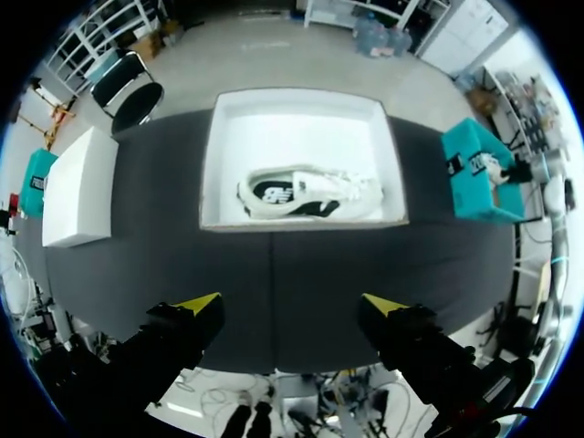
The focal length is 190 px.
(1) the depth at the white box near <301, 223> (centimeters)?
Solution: It's roughly 30.7cm from the lens.
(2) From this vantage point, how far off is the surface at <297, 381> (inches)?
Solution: It's roughly 35.3in from the lens.
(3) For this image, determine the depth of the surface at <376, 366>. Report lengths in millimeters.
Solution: Looks like 956mm.
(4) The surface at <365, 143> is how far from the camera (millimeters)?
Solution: Around 439mm.
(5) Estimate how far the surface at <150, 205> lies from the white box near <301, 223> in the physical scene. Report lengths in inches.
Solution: roughly 15.0in
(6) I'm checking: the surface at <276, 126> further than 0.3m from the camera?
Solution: Yes
